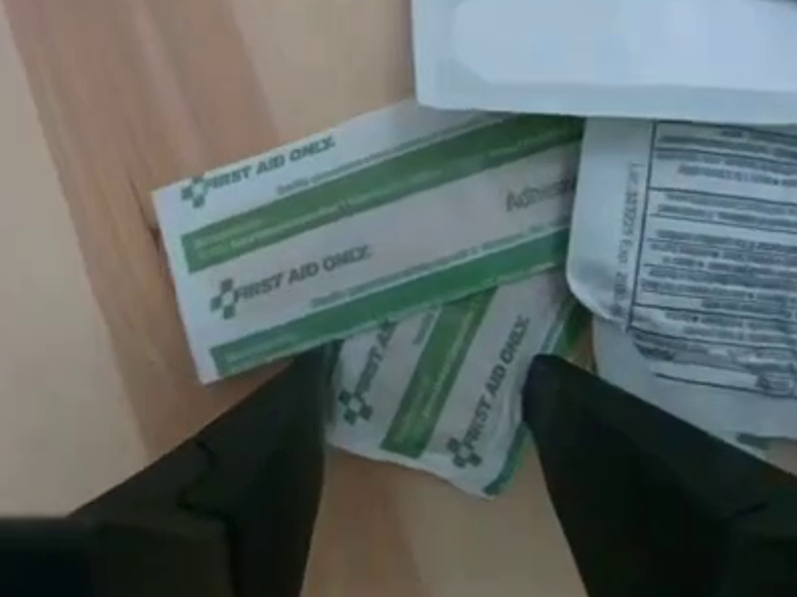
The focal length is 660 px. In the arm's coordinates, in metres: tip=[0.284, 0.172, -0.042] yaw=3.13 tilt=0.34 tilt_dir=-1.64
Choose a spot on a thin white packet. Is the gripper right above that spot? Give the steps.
Thin white packet: at (725, 210)
Spot straight below the gripper: (432, 380)
Offset right in the picture ≈ 0.045 m
Offset up in the picture ≈ 0.028 m
Picture right, in the arm's axes = (cos(yaw), sin(yaw)) = (cos(3.13), sin(3.13)) = (-1.000, 0.012)
Picture up, in the arm's axes = (-sin(yaw), cos(yaw)) = (-0.012, -1.000)
Move = offset right * picture right + offset up * picture up = 0.045 * (-1.000, 0.012) + 0.028 * (-0.012, -1.000) = (-0.045, -0.027) m
New position = tip + move = (0.284, 0.172) + (-0.045, -0.027) = (0.239, 0.145) m
Length of the move = sqrt((-0.045)^2 + (-0.027)^2) = 0.052 m
Lined up (within 0.02 m)? 0.052 >= 0.02, so no
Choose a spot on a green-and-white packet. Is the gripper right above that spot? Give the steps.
Green-and-white packet: at (402, 210)
Spot straight below the gripper: (432, 380)
Offset right in the picture ≈ -0.005 m
Offset up in the picture ≈ 0.028 m
Picture right, in the arm's axes = (cos(yaw), sin(yaw)) = (cos(3.13), sin(3.13)) = (-1.000, 0.012)
Picture up, in the arm's axes = (-sin(yaw), cos(yaw)) = (-0.012, -1.000)
Move = offset right * picture right + offset up * picture up = -0.005 * (-1.000, 0.012) + 0.028 * (-0.012, -1.000) = (0.005, -0.028) m
New position = tip + move = (0.284, 0.172) + (0.005, -0.028) = (0.289, 0.144) m
Length of the move = sqrt(0.005^2 + (-0.028)^2) = 0.028 m
Lined up (within 0.02 m)? 0.028 >= 0.02, so no
